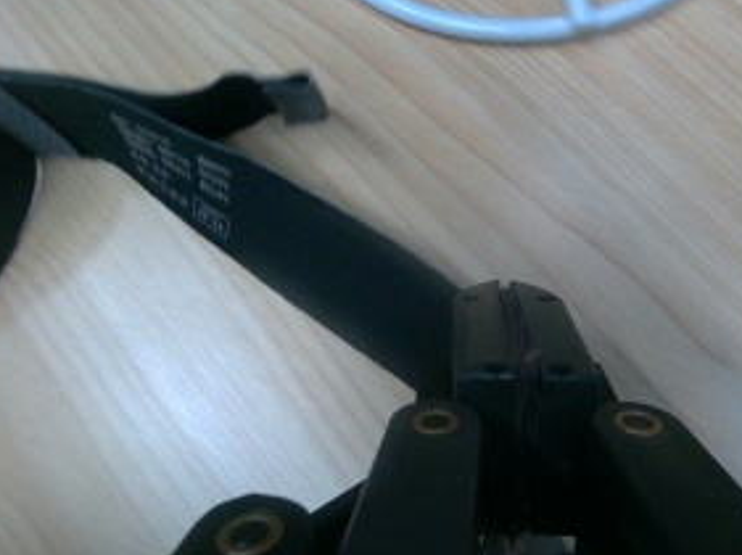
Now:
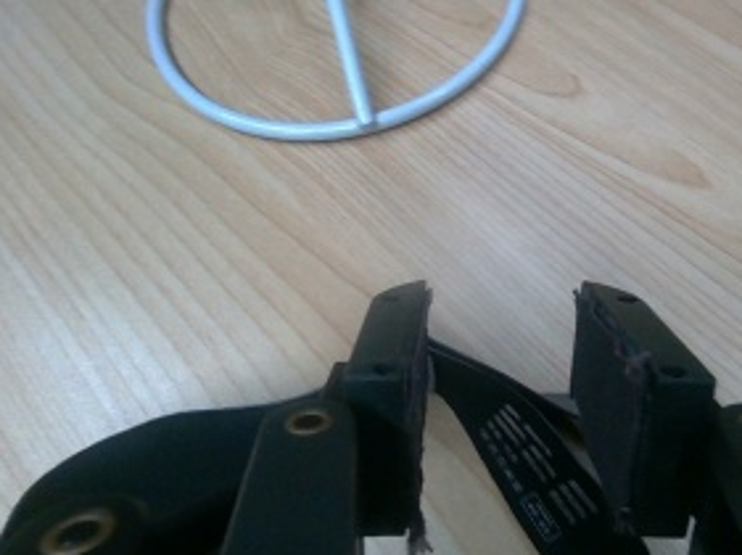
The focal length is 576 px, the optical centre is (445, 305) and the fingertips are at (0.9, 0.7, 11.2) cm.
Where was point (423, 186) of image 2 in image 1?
[647, 107]
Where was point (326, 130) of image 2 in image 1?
[521, 30]
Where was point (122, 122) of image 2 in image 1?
[258, 6]
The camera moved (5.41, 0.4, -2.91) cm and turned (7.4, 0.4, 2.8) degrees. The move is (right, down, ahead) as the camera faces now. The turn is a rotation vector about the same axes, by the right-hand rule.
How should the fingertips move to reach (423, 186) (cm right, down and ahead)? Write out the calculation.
Same point in image 1: (647, 107)
Lens distortion: small
Corrected for the turn = (647, 107) rotated by (-7.4, -0.4, -2.8) degrees = (628, 178)
Parallax in x = 628 - 423 = 205 px
Pixels from centre = 628 - 445 = 183 px
Depth = (focal length · move right - pixels from centre · move ahead) / parallax = (576 · 5.41 - 183 · (-2.91)) / 205 = (3116.16 - (-532.53)) / 205 = 3648.69 / 205 = 17.8 cm
Right of the camera = (x - centre x) · depth / focal length = (423 - 445) · 17.8 / 576 = -0.7 cm
Down from the camera = (y - centre y) · depth / focal length = (186 - 305) · 17.8 / 576 = -3.7 cm
Offset = (right, down, depth) - fingertips = (-0.7, -3.7, 17.8) - (0.9, 0.7, 11.2) = (-1.6, -4.4, 6.6) cm
Is that point where the fingertips would close? no
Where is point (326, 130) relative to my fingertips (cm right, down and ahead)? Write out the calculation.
Same point in image 1: (521, 30)
Lens distortion: small
Corrected for the turn = (521, 30) rotated by (-7.4, -0.4, -2.8) degrees = (502, 114)
Parallax in x = 502 - 326 = 176 px
Pixels from centre = 502 - 445 = 57 px
Depth = (focal length · move right - pixels from centre · move ahead) / parallax = (576 · 5.41 - 57 · (-2.91)) / 176 = (3116.16 - (-165.87)) / 176 = 3282.03 / 176 = 18.6 cm
Right of the camera = (x - centre x) · depth / focal length = (326 - 445) · 18.6 / 576 = -3.8 cm
Down from the camera = (y - centre y) · depth / focal length = (130 - 305) · 18.6 / 576 = -5.7 cm
Offset = (right, down, depth) - fingertips = (-3.8, -5.7, 18.6) - (0.9, 0.7, 11.2) = (-4.7, -6.4, 7.4) cm
Is that point where the fingertips would close? no
